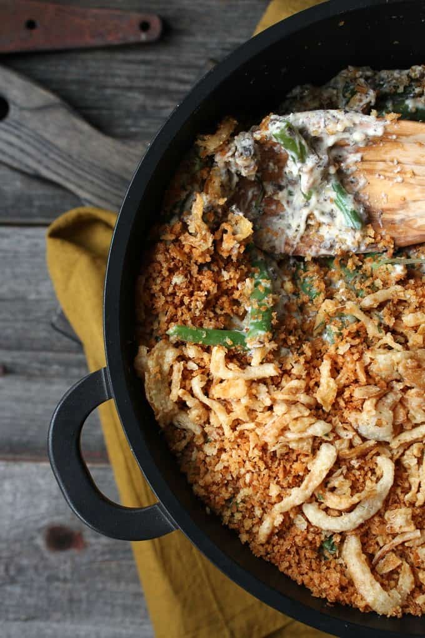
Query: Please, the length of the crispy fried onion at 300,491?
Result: 55 millimetres.
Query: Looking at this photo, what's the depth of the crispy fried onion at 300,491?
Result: 423 millimetres.
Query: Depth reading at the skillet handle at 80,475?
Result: 422 millimetres.
